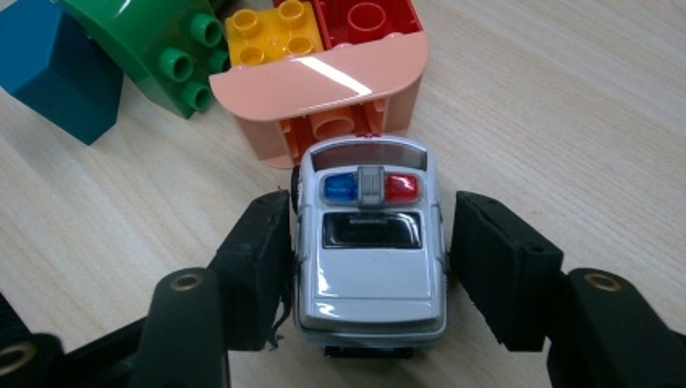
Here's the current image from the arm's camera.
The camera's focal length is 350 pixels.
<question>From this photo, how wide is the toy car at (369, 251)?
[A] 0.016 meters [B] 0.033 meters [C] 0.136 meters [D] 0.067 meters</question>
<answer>[B]</answer>
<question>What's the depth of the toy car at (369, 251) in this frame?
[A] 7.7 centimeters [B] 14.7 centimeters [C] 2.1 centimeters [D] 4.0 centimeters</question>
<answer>[A]</answer>
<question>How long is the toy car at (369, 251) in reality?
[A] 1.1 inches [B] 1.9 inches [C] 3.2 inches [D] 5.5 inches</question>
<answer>[B]</answer>
